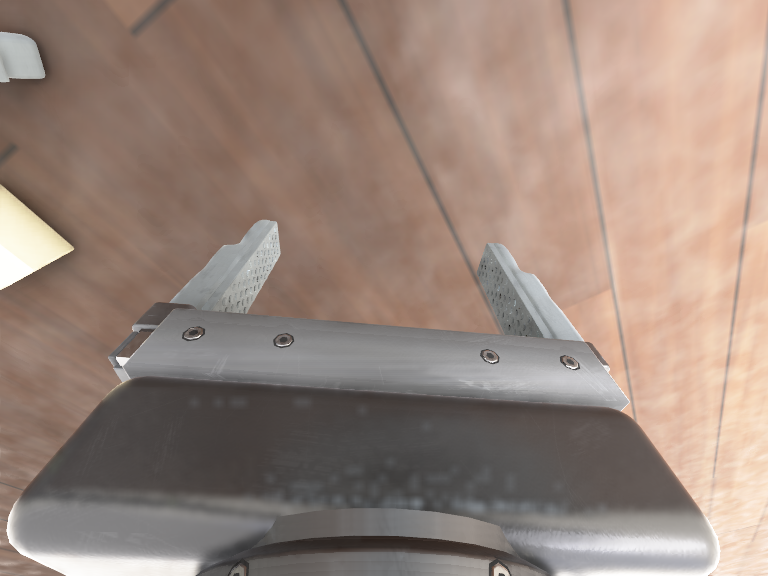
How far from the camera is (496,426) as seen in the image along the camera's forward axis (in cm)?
5.8

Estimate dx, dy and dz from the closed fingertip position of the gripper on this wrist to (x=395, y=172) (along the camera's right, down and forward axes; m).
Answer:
(0.010, -0.069, 0.071)

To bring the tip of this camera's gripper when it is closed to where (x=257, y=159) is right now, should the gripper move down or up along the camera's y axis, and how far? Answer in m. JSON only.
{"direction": "up", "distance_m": 0.074}

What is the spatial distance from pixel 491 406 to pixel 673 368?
0.491 meters

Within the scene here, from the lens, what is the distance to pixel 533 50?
0.197m

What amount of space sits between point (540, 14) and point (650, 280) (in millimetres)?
270

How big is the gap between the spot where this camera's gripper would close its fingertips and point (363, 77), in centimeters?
12.5

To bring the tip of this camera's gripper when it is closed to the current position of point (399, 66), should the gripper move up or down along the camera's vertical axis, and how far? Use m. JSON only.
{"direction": "up", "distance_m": 0.125}

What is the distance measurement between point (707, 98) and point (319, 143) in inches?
11.35

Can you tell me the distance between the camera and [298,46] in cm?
18.8

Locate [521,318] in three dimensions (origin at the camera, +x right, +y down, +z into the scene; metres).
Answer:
(0.054, 0.012, 0.117)

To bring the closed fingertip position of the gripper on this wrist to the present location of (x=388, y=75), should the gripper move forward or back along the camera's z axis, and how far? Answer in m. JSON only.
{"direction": "forward", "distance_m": 0.037}

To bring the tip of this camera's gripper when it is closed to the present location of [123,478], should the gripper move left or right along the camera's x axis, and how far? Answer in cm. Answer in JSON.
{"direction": "left", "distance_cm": 3.8}

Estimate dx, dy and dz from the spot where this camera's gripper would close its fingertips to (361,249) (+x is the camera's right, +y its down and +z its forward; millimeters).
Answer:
(-19, -13, 105)

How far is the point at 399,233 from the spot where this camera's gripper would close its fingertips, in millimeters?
103

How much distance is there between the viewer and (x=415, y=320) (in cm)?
31.6

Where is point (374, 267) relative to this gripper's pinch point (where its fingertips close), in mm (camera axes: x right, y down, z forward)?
(-8, 2, 116)

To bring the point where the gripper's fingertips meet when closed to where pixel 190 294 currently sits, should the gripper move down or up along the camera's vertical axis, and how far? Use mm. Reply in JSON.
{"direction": "down", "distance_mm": 24}

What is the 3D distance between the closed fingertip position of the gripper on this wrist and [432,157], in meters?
0.110

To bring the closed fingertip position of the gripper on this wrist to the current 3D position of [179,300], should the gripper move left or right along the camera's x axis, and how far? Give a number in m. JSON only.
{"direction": "left", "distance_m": 0.065}
